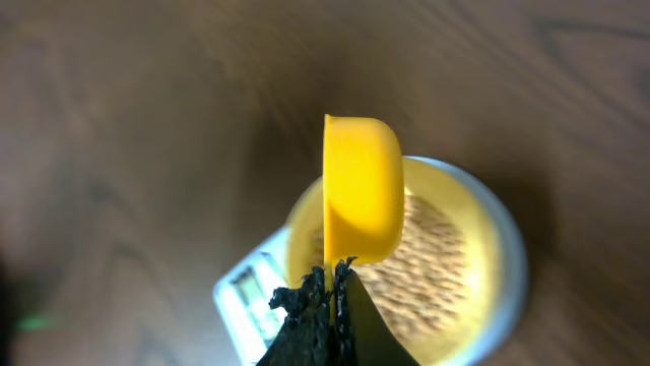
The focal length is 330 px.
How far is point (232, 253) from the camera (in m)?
0.311
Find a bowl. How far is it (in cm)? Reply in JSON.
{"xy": [439, 182], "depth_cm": 19.5}
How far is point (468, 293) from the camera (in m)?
0.191
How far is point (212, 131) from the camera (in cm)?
38.2
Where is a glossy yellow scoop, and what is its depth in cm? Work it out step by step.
Location: (362, 154)
Edge pixels: (363, 118), (363, 262)
Size in the image = 262 - 118 = 144 px
Actual size ≈ 5.4 cm
Depth = focal length × actual size / size in the image = 330 × 5.4 / 144 = 12.4 cm
